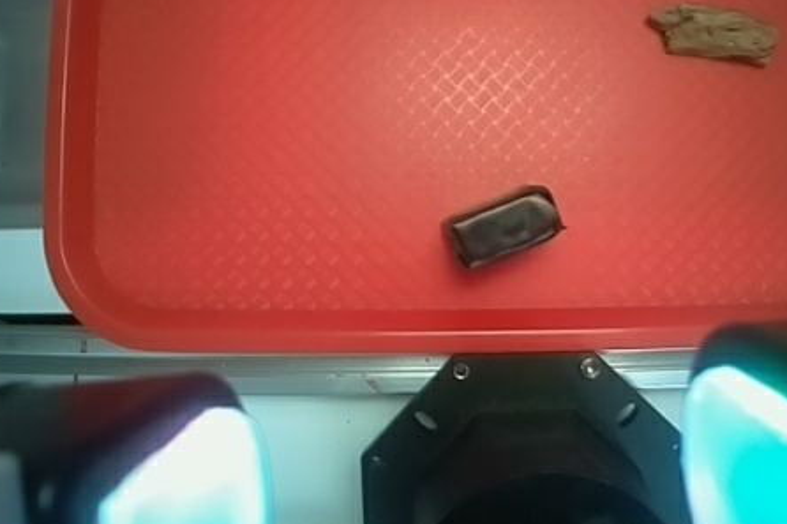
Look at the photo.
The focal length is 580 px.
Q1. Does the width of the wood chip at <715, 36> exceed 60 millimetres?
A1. No.

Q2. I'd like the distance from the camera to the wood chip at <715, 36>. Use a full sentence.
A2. The wood chip at <715, 36> appears at a camera distance of 29.2 centimetres.

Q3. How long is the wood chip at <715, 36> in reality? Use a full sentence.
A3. Tip to tip, the wood chip at <715, 36> measures about 6.5 centimetres.

